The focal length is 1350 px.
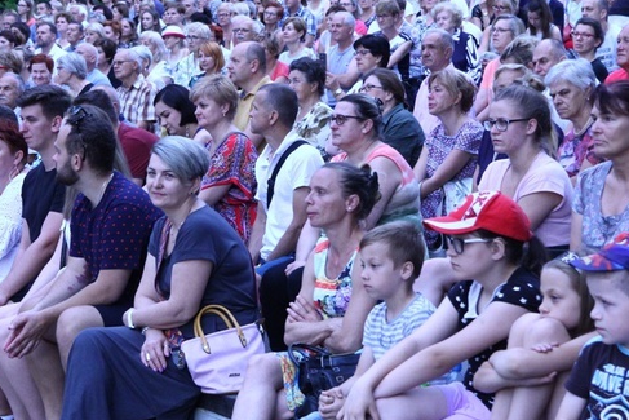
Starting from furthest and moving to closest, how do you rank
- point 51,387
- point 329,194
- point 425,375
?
1. point 51,387
2. point 329,194
3. point 425,375

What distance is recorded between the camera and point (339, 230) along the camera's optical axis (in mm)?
5567

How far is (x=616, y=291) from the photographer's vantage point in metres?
3.79

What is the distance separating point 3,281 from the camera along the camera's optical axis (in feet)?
23.8

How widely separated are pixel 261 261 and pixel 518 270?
293 centimetres

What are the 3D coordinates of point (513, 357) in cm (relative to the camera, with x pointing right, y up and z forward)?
(61, -45, 414)

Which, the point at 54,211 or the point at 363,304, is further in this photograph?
the point at 54,211

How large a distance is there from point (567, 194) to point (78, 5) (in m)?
15.0

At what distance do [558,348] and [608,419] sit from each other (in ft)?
1.19

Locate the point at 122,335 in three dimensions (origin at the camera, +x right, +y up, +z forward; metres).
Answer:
(-0.83, -0.54, 5.80)

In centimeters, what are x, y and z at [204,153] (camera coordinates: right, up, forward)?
(-49, 25, 604)

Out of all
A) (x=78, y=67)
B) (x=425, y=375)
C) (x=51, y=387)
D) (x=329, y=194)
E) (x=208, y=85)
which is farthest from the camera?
(x=78, y=67)

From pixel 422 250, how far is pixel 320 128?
3035mm

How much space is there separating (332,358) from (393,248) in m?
0.48

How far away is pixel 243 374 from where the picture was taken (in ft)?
19.0

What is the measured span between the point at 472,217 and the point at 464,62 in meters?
7.25

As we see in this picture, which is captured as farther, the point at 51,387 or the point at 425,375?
the point at 51,387

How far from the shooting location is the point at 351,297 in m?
5.30

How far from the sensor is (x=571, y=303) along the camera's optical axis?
427 centimetres

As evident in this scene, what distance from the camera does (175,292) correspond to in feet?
18.8

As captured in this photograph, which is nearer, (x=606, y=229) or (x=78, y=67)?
(x=606, y=229)

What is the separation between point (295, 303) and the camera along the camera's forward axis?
18.7ft

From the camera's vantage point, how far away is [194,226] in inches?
228
